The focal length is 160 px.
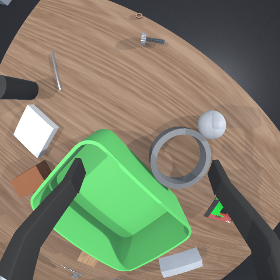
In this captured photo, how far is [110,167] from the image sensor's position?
0.240m

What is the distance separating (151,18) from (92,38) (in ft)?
3.652

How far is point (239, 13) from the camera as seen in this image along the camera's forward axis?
951 mm

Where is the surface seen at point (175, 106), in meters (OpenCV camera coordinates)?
(0.053, -0.049, 0.228)

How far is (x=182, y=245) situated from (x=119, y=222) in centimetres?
15.8

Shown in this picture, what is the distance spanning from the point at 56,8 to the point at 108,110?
221 millimetres

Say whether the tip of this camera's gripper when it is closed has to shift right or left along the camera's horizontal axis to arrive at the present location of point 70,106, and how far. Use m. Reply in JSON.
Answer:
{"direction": "left", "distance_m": 0.111}

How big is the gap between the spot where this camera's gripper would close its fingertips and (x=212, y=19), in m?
1.476

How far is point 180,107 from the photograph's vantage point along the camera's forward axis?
229mm

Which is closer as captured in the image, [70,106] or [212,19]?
[70,106]

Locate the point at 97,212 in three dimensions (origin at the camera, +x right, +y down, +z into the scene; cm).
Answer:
(-7.6, 12.8, 25.6)

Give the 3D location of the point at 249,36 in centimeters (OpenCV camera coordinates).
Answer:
(101.3, -97.6, 100.2)

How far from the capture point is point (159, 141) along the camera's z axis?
213 mm

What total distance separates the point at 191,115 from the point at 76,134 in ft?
0.588

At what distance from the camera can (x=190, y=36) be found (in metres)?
1.012

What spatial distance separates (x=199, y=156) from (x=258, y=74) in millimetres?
1443

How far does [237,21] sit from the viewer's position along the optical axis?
0.971 meters

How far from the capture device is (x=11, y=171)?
0.239m

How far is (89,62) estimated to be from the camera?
0.210 meters

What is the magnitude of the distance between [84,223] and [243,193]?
31.2 cm

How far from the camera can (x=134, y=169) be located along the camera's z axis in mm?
178
